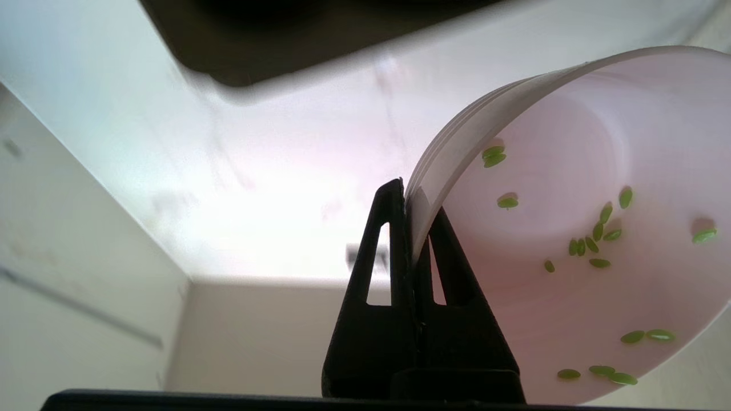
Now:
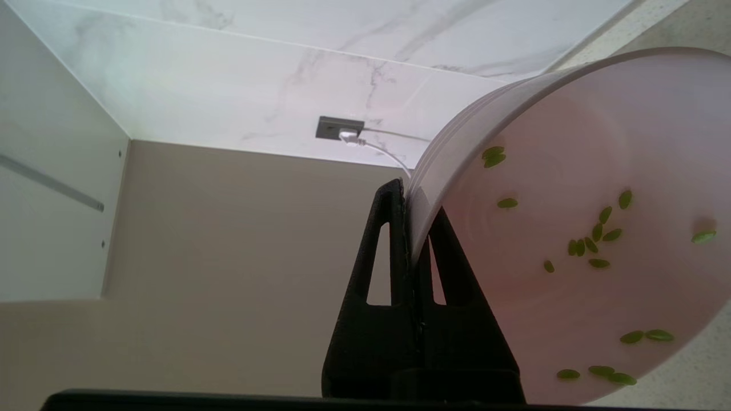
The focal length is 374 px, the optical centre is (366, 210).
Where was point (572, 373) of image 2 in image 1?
moved
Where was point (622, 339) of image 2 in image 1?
moved
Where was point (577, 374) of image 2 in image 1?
moved
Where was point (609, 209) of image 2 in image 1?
moved
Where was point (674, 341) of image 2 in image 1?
on the gripper
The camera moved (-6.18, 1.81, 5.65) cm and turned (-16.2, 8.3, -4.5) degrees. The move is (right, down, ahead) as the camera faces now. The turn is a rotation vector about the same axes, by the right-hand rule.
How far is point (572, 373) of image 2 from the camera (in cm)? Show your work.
Match in image 1: it moved, so can't triangulate
Depth ≈ 16.3 cm
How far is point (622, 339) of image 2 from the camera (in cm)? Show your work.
Match in image 1: it moved, so can't triangulate
Depth ≈ 16.2 cm
